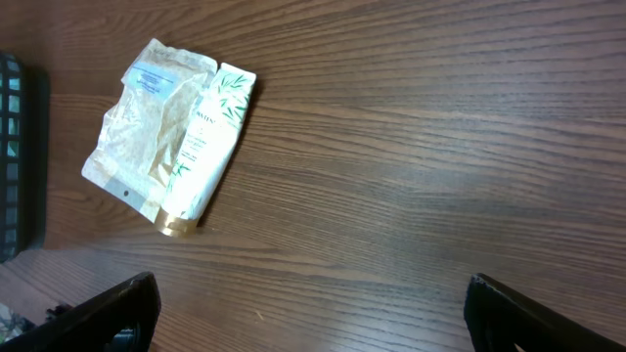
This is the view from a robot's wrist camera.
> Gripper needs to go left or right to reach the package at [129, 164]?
left
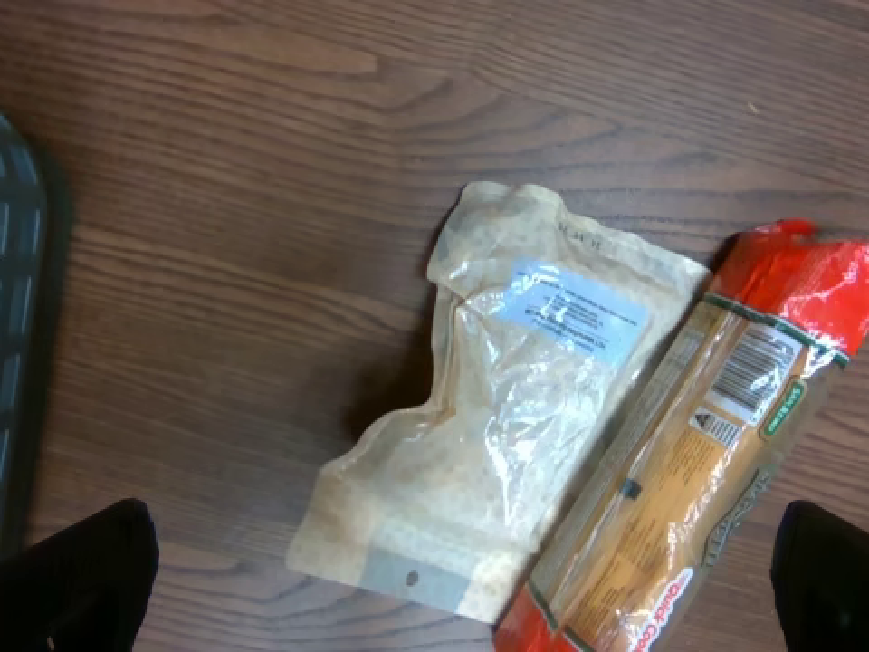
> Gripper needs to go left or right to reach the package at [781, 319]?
right
